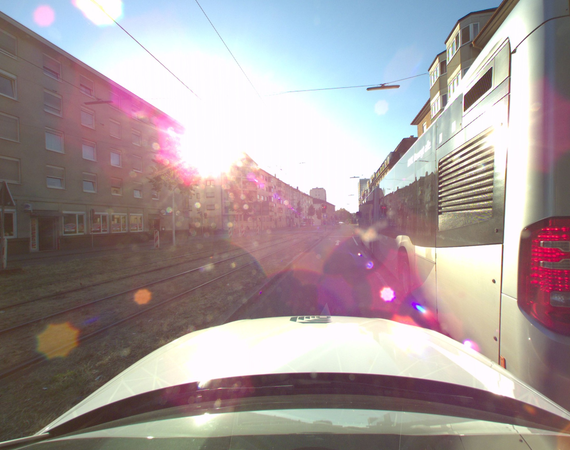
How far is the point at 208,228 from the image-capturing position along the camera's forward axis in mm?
54507

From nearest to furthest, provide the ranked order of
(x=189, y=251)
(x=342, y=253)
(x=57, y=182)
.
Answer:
(x=342, y=253) < (x=189, y=251) < (x=57, y=182)

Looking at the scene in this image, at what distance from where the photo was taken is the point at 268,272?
276 inches

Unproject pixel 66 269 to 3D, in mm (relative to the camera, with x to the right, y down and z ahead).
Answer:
(-7524, 1512, 9467)

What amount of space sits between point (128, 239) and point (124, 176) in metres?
6.20

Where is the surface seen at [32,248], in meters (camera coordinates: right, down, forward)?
(-17.11, 1.58, 18.82)

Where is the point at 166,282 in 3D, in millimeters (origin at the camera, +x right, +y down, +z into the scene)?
(-3060, 1486, 6885)

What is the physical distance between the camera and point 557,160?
135cm

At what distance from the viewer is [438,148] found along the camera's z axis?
9.26 feet

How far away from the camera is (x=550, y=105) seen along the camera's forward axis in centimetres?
135

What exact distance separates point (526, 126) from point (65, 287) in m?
9.39

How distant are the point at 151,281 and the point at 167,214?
26.9 meters

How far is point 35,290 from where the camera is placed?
6789 millimetres

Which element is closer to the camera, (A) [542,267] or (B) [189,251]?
(A) [542,267]

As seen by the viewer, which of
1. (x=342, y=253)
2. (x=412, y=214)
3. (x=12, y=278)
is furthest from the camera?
(x=342, y=253)

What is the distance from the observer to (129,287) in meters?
6.67

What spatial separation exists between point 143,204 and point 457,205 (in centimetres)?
3072

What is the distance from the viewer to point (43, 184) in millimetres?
19339

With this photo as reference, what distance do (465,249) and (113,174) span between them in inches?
1141

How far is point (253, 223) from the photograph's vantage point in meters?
59.2

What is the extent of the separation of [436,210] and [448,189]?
0.33 m

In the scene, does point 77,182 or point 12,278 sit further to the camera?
point 77,182

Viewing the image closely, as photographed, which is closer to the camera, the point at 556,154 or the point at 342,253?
the point at 556,154
